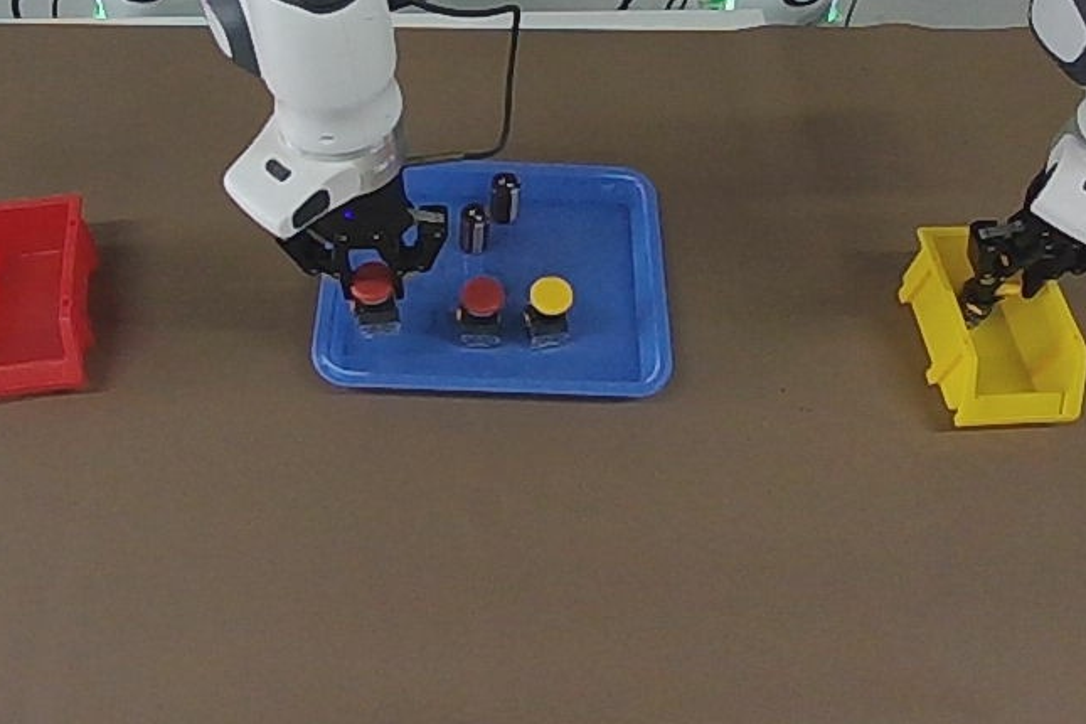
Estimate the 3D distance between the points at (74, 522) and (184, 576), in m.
0.110
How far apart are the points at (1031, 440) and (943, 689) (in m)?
0.254
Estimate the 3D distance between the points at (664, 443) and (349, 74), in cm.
48.7
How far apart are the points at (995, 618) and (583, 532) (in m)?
0.342
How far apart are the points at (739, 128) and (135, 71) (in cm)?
69.2
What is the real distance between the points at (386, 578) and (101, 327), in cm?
36.9
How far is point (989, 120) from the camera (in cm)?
116.8
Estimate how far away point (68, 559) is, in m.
0.865
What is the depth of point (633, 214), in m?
1.067
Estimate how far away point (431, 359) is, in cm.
98.1
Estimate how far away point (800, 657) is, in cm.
82.9
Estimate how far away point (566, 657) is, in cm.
83.0
